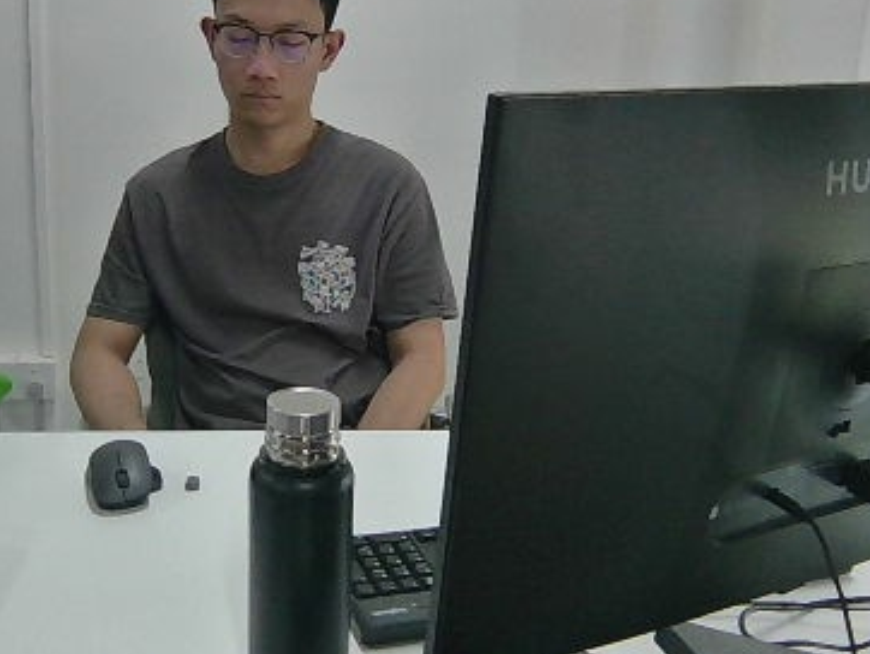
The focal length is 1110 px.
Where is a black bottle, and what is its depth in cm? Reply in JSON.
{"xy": [304, 474], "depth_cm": 71.9}
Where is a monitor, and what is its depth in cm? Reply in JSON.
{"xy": [693, 256], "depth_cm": 56.9}
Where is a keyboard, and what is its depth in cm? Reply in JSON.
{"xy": [392, 563], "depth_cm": 93.2}
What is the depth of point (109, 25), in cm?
228.7
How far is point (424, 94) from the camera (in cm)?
238.1
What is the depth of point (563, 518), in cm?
59.2
